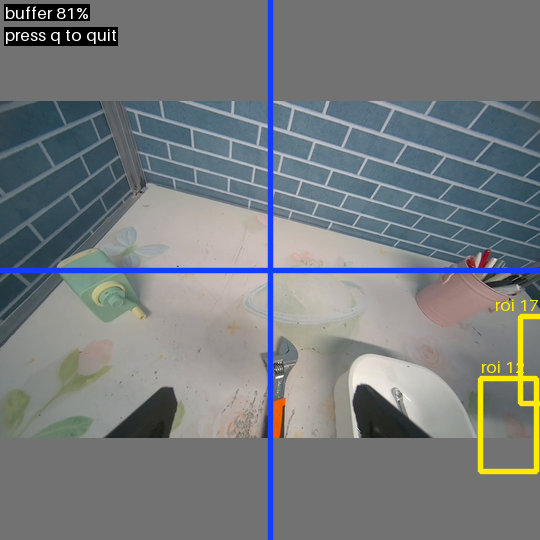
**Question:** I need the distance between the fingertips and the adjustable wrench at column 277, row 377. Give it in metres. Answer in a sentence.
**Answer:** The gap is 0.20 m.

